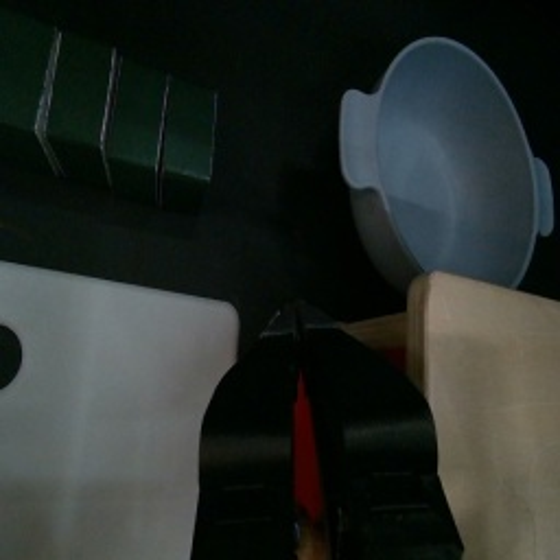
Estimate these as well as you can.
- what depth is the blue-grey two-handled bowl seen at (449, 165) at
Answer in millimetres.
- approximately 248 millimetres
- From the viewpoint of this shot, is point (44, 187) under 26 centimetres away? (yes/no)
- yes
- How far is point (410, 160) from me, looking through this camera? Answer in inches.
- approximately 9.5 inches
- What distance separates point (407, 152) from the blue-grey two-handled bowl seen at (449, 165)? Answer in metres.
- approximately 0.034 metres
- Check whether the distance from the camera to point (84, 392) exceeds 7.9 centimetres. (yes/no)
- yes
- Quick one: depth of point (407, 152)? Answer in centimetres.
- approximately 24.2 centimetres
